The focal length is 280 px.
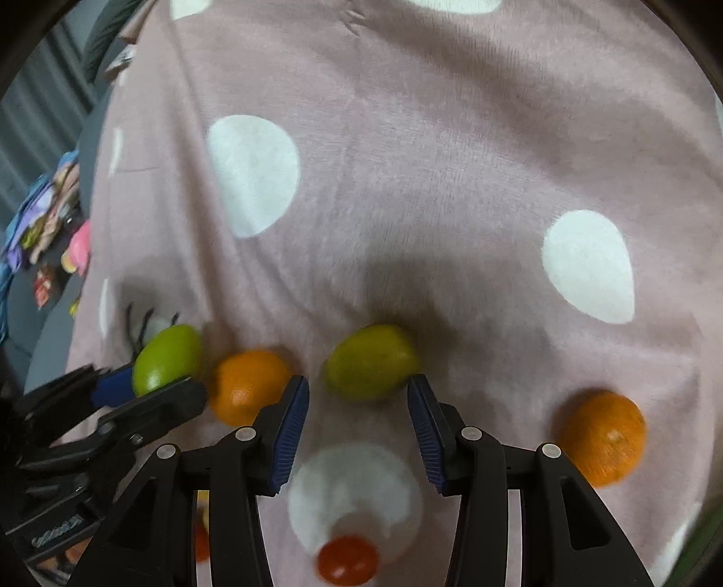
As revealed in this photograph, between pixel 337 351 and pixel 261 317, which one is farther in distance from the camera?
pixel 261 317

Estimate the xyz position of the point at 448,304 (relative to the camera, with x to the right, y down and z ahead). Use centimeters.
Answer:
(3.8, -0.2, 11.4)

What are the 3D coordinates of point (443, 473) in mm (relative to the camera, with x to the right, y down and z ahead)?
(23, 45, 64)

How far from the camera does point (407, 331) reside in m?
0.123

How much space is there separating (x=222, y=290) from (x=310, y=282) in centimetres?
6.2

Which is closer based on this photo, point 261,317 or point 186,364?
point 186,364

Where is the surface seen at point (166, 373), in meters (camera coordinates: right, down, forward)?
(-0.091, 0.030, 0.106)

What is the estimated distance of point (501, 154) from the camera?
108mm

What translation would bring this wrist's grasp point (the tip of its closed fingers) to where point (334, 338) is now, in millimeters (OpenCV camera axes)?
(-14, -22, 12)

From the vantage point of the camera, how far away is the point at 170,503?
0.044 meters

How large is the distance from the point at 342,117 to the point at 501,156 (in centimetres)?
8.3

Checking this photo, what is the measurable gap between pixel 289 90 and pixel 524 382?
0.189 meters

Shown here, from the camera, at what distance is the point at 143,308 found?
0.158 meters

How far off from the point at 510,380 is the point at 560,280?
0.183ft

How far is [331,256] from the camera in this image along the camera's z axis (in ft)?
0.426

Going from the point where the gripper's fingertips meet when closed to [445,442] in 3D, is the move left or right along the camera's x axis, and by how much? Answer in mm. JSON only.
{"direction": "right", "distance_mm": 24}

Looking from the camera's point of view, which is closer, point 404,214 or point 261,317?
point 404,214

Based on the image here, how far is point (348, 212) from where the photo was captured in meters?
0.128

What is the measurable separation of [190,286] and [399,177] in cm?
13.5

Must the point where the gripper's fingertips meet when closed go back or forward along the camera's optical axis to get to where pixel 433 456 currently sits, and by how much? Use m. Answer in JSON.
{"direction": "back", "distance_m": 0.055}

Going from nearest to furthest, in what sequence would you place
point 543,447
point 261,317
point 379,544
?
point 543,447 < point 379,544 < point 261,317

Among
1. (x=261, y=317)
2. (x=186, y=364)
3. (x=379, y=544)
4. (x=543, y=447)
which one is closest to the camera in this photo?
(x=543, y=447)

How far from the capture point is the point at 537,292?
0.350 ft

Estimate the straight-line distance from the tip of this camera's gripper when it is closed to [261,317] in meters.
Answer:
0.070

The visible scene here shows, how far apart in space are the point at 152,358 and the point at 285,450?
0.084 m

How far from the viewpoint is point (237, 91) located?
4.51 inches

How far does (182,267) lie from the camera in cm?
14.5
